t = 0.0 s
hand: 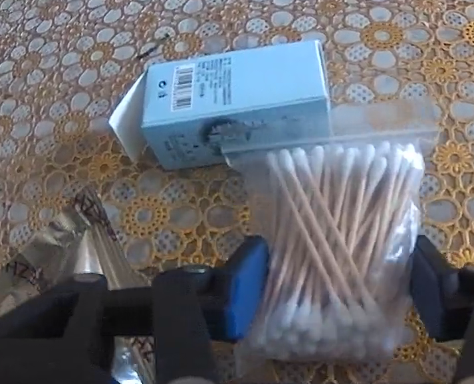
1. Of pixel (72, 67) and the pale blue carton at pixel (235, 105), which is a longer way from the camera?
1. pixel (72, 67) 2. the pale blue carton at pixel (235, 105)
1
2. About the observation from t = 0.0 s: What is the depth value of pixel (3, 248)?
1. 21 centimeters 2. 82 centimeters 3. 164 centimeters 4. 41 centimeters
1
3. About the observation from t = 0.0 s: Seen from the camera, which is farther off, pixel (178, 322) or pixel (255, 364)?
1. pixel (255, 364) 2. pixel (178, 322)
1
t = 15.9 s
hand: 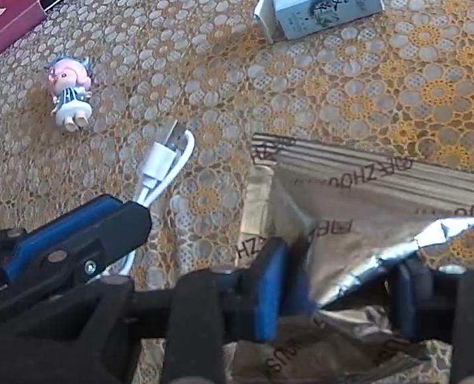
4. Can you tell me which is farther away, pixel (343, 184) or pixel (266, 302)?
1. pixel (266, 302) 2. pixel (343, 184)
2
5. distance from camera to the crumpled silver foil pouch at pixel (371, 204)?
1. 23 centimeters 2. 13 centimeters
2
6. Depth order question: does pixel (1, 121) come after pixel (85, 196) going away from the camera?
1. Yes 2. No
1
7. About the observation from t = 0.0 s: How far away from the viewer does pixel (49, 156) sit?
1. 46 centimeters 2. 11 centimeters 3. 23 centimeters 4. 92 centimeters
3
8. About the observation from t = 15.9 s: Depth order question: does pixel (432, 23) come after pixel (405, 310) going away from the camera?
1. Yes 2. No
1
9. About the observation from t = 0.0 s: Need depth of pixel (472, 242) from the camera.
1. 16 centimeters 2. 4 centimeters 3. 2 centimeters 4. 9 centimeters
1
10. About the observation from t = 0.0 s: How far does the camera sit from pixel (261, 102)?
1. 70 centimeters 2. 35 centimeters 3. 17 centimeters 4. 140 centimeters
3
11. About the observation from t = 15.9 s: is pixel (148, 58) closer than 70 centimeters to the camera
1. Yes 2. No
1
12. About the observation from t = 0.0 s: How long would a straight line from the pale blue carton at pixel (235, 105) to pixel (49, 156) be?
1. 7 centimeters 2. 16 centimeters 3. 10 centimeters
3
